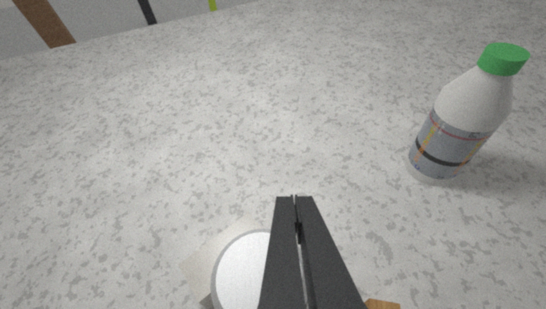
Input: How far must the fingertips go to be at the can seen at (243, 271)? Measure in centimeters. Round it.
Output: ~5 cm
Input: I need to point straight at the block seen at (207, 257). How much left/right, how much up/down? Measure in centimeters. Round it.
Output: left: 7 cm, down: 12 cm
Input: Horizontally speaking, is the bottle seen at (465, 115) right of the tool tip? Answer yes or no.
Output: yes
